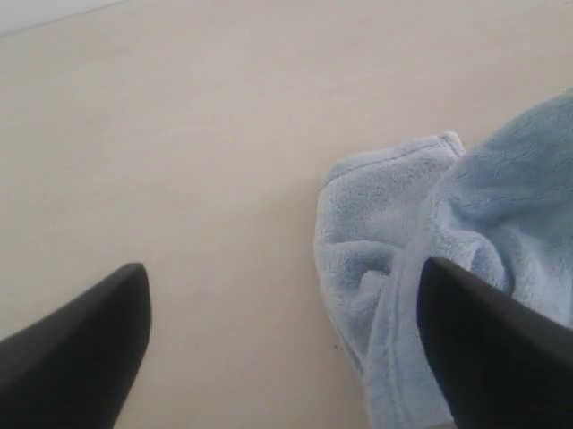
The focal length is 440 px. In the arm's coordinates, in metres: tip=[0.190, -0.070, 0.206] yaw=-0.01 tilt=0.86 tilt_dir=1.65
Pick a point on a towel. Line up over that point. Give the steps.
Towel: pixel (379, 219)
Going straight down, the gripper lands at: (318, 388)
Gap right in the picture ≈ 0.052 m
Gap up in the picture ≈ 0.116 m
Picture right, in the arm's axes = (cos(yaw), sin(yaw)) = (cos(-0.01), sin(-0.01)) = (1.000, -0.010)
Picture up, in the arm's axes = (-sin(yaw), cos(yaw)) = (0.010, 1.000)
Move = gap right × picture right + gap up × picture up = 0.052 × (1.000, -0.010) + 0.116 × (0.010, 1.000) = (0.053, 0.115) m
Target = tip + move = (0.190, -0.070) + (0.053, 0.115) = (0.243, 0.045) m
Distance to move = √(0.053² + 0.115²) = 0.127 m
Lined up before moving (within 0.02 m)? 0.127 ≥ 0.02, so no
